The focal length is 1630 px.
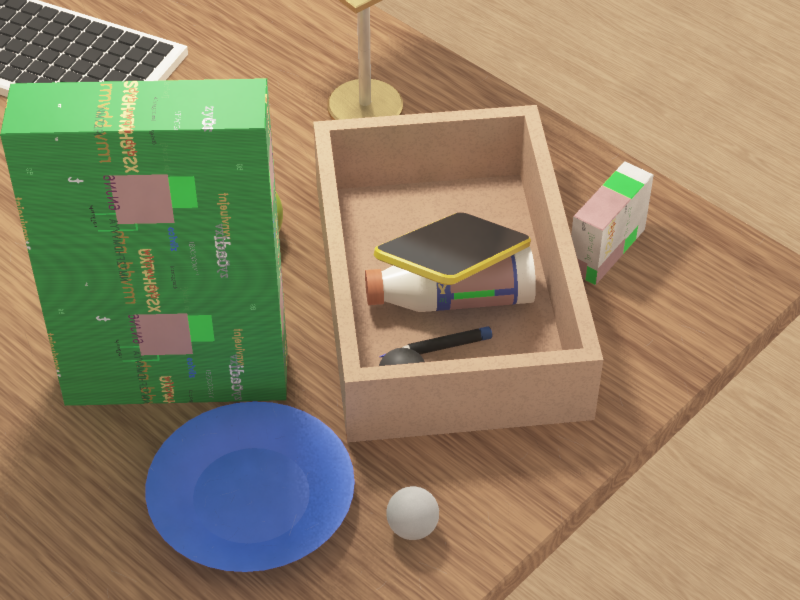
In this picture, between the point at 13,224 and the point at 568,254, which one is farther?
the point at 13,224

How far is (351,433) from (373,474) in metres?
0.038

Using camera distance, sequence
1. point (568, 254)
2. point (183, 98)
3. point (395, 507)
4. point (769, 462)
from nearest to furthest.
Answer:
point (183, 98) → point (395, 507) → point (568, 254) → point (769, 462)

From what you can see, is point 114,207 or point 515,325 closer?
point 114,207

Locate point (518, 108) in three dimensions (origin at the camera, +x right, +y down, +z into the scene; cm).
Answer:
(10.6, -17.1, 145.6)

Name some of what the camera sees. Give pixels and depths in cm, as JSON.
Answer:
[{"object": "phone", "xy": [452, 248], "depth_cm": 131.3}, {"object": "ball", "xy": [412, 513], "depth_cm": 120.8}]

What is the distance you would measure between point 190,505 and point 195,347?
0.123 meters

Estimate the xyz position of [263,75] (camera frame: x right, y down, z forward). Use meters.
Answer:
(-0.134, -0.220, 1.601)

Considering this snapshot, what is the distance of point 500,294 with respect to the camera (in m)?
1.363

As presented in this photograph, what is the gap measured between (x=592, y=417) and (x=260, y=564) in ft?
0.976

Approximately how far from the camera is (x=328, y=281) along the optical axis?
1.405 metres

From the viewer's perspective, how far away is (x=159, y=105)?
112.4cm

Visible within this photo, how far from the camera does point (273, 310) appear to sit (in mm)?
1245

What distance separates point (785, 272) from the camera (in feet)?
4.673

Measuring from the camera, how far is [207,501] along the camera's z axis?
4.115 ft

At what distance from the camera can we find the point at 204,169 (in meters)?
1.134

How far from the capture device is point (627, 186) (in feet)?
4.586

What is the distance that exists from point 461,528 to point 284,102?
1.697 feet
